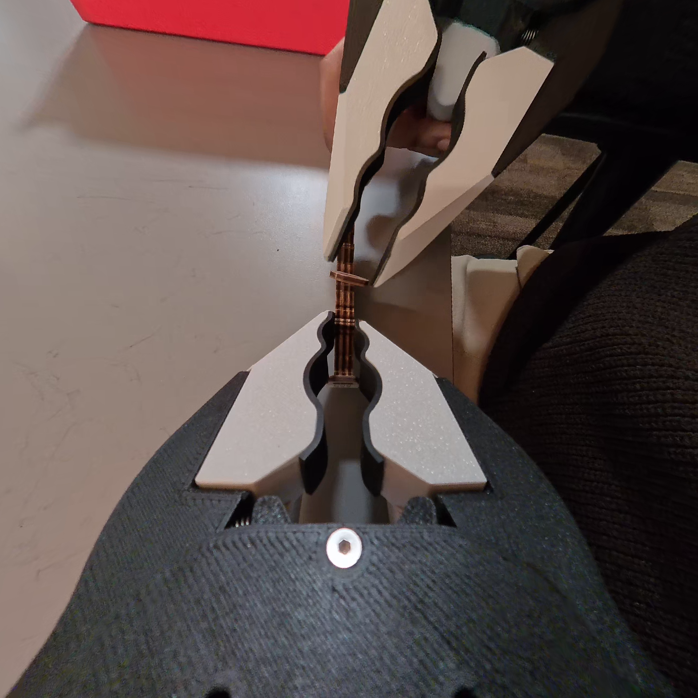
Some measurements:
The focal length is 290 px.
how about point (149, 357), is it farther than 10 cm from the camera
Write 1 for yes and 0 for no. 1
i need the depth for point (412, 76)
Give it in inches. 4.4 in.
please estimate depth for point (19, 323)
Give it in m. 0.163 m.
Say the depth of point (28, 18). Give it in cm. 25.5 cm.
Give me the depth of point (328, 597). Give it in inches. 1.8 in.
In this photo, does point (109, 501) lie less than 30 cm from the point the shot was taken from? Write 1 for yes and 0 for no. 1
